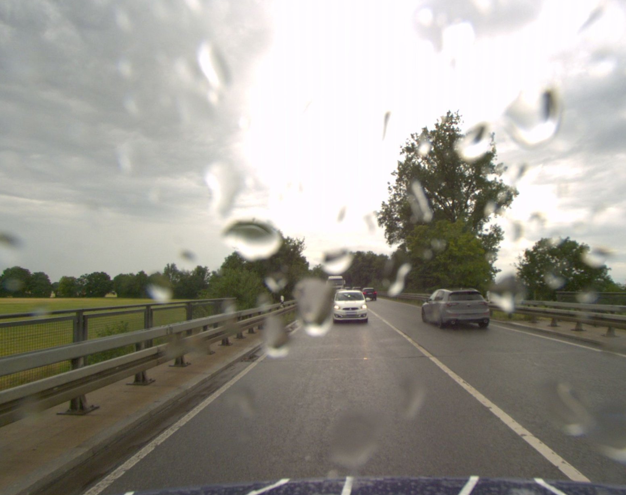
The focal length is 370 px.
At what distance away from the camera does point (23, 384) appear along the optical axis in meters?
3.83

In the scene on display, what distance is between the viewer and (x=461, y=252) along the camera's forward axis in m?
37.1

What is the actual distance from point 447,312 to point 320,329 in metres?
5.33

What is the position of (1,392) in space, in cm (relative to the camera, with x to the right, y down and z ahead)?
(-287, 136, 359)

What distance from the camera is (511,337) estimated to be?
36.7ft

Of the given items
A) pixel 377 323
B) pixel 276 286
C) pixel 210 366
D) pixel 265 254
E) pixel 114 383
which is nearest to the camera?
pixel 114 383

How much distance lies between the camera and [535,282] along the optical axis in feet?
153

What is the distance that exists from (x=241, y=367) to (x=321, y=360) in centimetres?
179

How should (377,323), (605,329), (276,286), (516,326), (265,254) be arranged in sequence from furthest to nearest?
(276,286) → (265,254) → (377,323) → (516,326) → (605,329)

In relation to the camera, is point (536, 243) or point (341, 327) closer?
point (341, 327)

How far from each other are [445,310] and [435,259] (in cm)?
2911

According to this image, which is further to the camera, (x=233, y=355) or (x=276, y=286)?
(x=276, y=286)

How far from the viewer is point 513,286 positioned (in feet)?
183

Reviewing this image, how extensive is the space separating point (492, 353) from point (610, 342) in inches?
128

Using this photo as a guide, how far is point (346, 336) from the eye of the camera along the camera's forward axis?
40.6ft

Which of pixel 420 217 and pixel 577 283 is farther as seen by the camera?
pixel 420 217

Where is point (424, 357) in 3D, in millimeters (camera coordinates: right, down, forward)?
(2762, 2676, 8565)

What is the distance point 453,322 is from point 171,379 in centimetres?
818

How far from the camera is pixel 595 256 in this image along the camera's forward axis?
149 ft

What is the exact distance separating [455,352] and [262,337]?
20.9 feet

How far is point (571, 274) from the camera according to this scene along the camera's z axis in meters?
40.9

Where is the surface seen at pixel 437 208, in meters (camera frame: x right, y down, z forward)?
(17.98, -5.56, 52.10)

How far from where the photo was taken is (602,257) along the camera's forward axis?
4364cm
